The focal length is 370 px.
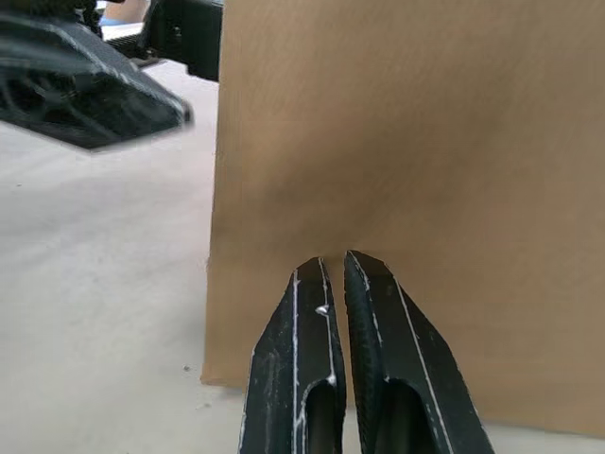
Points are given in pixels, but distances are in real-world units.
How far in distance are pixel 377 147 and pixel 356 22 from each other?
0.027m

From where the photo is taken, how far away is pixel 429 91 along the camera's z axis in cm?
8.0

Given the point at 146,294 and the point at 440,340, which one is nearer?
the point at 440,340

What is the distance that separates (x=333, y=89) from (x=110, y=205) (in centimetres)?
18.7

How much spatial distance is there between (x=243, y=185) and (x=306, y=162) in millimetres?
17

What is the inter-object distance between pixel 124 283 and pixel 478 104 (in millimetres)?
166

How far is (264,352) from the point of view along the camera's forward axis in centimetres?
6.5

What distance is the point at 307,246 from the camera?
0.323 ft

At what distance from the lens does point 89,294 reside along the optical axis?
17.2 centimetres

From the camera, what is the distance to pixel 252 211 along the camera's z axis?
0.097 metres

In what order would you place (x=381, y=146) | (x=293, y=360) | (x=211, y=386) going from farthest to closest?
1. (x=211, y=386)
2. (x=381, y=146)
3. (x=293, y=360)

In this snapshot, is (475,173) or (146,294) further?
(146,294)

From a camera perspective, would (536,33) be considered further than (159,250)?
No

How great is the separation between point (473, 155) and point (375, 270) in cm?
3.5

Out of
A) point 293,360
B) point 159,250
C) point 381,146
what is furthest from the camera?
point 159,250

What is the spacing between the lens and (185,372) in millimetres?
142

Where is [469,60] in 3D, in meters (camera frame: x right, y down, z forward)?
(0.037, -0.036, 0.079)

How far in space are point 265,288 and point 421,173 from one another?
52 mm

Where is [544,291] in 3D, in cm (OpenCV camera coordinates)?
(6.5, 1.7, 9.7)

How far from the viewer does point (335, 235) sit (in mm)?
96

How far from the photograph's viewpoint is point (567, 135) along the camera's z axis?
0.081 metres

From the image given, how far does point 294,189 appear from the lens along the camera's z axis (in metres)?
0.093

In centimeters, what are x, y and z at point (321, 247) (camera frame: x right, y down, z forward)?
(0.7, 0.5, 9.8)
